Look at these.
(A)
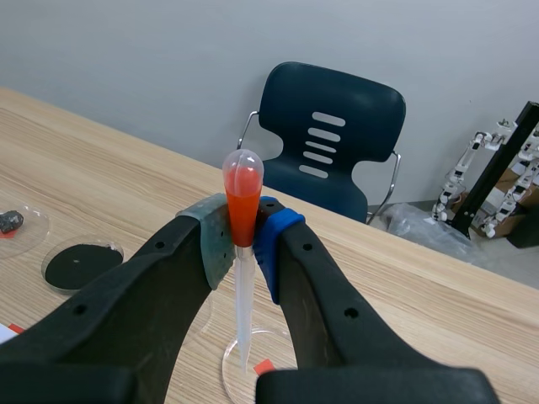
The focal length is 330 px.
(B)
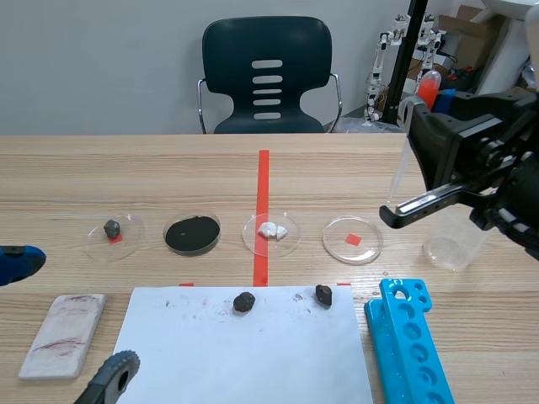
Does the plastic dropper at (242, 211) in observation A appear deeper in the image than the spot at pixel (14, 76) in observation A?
no
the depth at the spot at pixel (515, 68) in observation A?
The spot at pixel (515, 68) in observation A sits about 1.28 meters away.
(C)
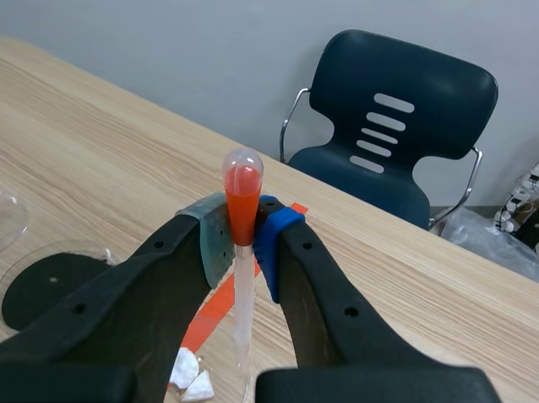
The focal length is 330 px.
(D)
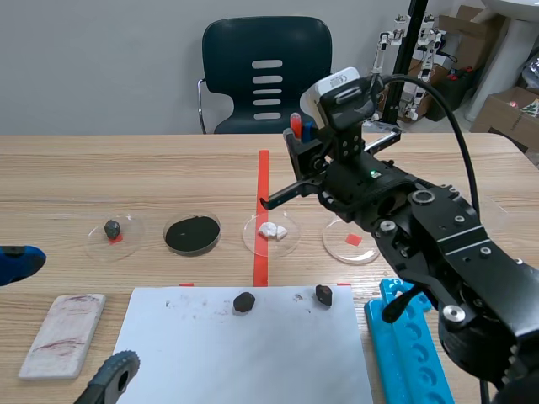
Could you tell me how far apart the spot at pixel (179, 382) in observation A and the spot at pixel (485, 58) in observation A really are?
The distance is about 1.46 meters.
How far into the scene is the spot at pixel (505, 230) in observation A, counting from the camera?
About 1.77 meters from the camera.
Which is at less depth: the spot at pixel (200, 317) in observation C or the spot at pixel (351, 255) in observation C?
the spot at pixel (200, 317) in observation C
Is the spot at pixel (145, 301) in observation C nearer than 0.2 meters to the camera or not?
yes
